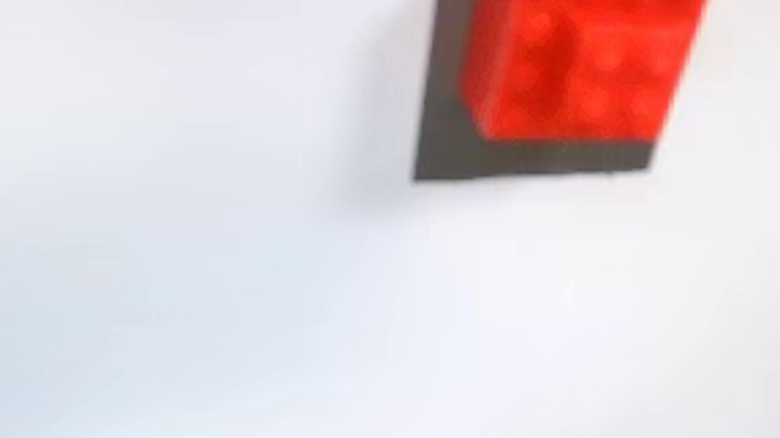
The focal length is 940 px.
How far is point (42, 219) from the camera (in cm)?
17.2
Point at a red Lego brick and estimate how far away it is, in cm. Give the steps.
Position in the image: (591, 4)
Edge pixels: (474, 25), (694, 35)
Size in the image = √((694 - 474)² + (35 - 25)²) = 220 px
True size ≈ 3.4 cm
Distance from the camera = focal length × true size / size in the image = 940 × 3.4 / 220 = 14.5 cm
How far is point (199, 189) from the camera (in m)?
0.174
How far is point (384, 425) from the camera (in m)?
0.218
